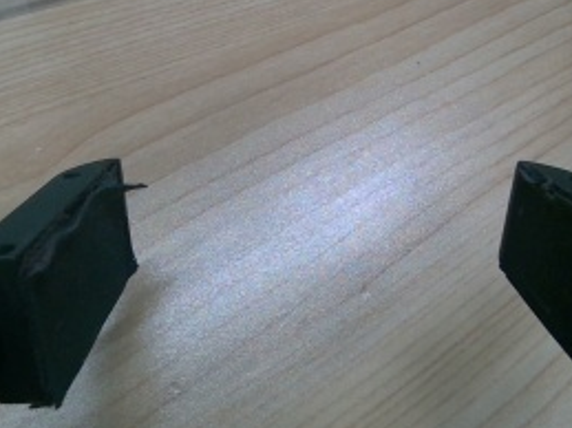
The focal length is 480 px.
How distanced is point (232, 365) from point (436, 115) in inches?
3.91

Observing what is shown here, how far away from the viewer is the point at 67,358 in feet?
0.256

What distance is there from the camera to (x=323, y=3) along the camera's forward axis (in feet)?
0.558

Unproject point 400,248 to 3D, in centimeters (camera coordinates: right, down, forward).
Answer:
(3.1, 0.9, 13.1)

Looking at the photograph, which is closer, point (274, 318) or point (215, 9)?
point (274, 318)

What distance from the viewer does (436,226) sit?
0.135m

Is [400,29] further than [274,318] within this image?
Yes

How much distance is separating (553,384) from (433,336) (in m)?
0.031

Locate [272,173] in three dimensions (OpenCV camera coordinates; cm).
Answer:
(-0.4, -1.2, 13.6)

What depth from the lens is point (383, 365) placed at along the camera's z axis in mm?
116

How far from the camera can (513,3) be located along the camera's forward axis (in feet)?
0.606

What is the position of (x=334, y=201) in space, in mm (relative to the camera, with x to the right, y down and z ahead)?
(14, -3, 134)

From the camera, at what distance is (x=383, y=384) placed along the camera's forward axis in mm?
114

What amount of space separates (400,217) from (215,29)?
87 millimetres

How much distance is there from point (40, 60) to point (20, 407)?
0.321 feet

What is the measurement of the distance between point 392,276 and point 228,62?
0.274ft

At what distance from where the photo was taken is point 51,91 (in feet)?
0.453

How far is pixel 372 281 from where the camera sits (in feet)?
0.411

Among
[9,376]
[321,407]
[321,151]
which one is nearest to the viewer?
[9,376]

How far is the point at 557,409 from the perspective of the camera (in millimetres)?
116

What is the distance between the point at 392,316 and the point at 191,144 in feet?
0.236

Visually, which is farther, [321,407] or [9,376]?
[321,407]

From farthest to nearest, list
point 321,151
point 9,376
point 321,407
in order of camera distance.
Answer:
point 321,151
point 321,407
point 9,376
